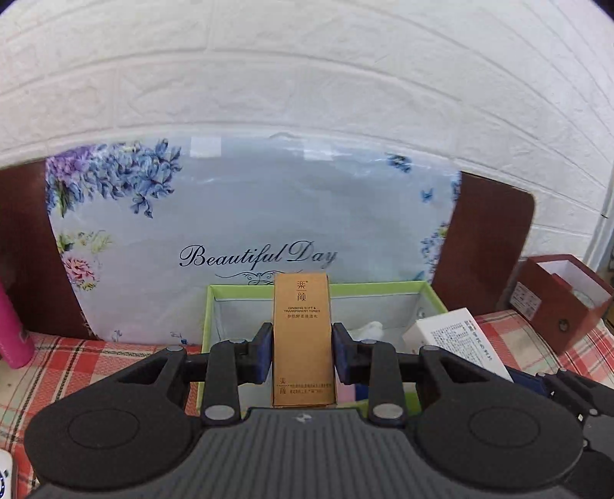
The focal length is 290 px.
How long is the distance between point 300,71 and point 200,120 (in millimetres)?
108

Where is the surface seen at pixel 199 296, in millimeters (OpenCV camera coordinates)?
(-118, 42, 310)

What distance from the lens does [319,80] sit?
24.1 centimetres

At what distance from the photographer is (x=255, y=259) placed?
0.301 meters

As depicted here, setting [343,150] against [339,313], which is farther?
[339,313]

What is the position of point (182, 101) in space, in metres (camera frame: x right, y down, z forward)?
(-0.115, -0.151, 0.224)

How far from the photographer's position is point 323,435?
0.053 meters

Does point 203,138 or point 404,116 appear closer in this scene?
point 203,138

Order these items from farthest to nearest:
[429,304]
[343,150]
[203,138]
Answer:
[429,304] → [343,150] → [203,138]

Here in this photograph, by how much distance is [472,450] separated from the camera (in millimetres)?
41

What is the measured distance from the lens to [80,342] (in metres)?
0.298

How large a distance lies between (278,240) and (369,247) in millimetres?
106

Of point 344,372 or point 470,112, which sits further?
point 470,112

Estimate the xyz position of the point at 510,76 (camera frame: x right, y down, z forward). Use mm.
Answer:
(292, -257, 256)

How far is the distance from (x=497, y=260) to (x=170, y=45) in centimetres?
52.7

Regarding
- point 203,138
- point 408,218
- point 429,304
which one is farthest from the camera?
point 429,304

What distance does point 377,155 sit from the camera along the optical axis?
0.899 feet

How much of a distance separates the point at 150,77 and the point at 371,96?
22.4cm

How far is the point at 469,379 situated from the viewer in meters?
0.074

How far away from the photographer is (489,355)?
16.6cm

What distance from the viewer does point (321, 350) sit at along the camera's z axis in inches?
5.18

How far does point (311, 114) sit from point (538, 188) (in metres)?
0.422

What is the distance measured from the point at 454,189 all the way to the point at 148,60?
0.367m
